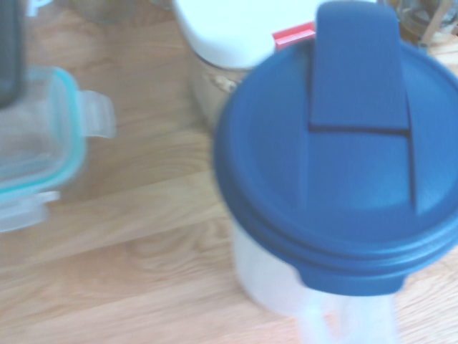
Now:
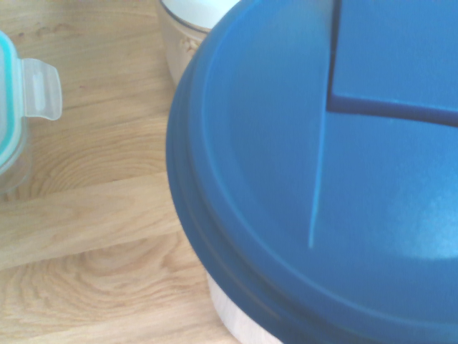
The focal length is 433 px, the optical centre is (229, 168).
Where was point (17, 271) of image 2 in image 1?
[80, 255]
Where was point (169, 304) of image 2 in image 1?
[199, 279]
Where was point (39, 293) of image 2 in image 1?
[95, 274]
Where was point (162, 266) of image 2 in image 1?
[192, 249]
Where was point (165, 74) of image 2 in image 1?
[190, 96]
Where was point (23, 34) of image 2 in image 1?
[75, 68]
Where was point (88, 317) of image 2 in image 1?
[136, 290]
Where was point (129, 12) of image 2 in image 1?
[159, 46]
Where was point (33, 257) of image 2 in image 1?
[92, 244]
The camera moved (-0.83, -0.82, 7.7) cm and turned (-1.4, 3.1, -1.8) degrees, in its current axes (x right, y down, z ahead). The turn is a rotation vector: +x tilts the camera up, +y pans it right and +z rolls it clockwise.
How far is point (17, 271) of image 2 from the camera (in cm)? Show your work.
In image 1: (80, 255)
Lens distortion: small
With the camera's turn undone = (80, 255) rotated by (1.4, -3.1, 1.8) degrees = (51, 241)
Shift in x = 51 − 17 = 34 px
Pixels from centre = 51 − 229 = -178 px
Depth = (focal length × move right − pixels from centre × move ahead) / shift = (433 × (-0.83) − (-178) × 7.7) / 34 = (-359.39 − (-1370.6)) / 34 = 1011.21 / 34 = 29.7 cm
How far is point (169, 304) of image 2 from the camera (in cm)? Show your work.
In image 1: (199, 279)
Lens distortion: small
With the camera's turn undone = (199, 279) rotated by (1.4, -3.1, 1.8) degrees = (172, 267)
Shift in y = 267 − 304 = -37 px
Pixels from centre = 267 − 168 = 99 px
Depth = (focal length × move down − pixels from centre × move ahead) / shift = (433 × (-0.82) − 99 × 7.7) / (-37) = (-355.06 − 762.3) / (-37) = -1117.36 / (-37) = 30.2 cm
